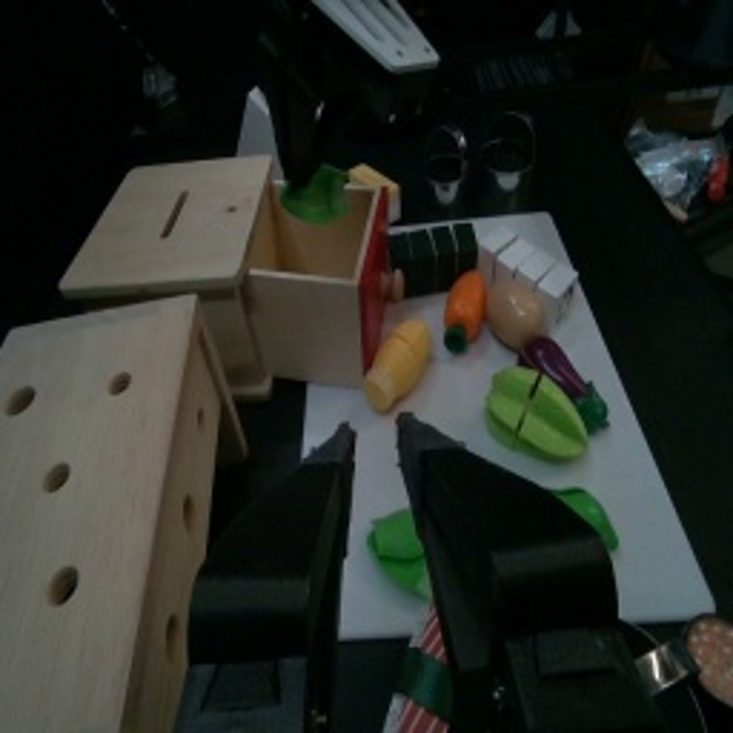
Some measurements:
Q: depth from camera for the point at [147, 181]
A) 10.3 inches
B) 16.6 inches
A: B
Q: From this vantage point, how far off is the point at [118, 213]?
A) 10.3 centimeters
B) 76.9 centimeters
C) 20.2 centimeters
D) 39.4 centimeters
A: D
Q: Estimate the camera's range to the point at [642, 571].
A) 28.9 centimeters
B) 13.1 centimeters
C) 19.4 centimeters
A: A
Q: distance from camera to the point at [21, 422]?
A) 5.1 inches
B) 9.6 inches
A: B
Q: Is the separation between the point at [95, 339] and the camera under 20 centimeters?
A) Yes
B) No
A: B
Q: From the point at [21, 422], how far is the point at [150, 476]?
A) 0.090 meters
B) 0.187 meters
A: A
